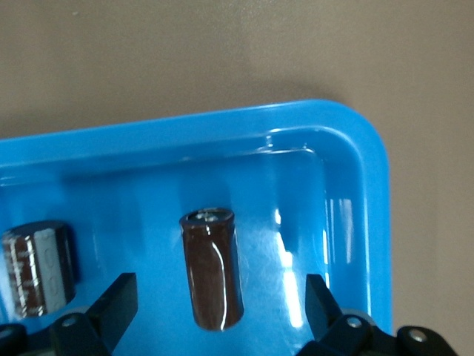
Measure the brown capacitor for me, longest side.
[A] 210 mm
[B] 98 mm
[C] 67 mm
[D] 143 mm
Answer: C
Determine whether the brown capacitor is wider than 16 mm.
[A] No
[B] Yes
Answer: B
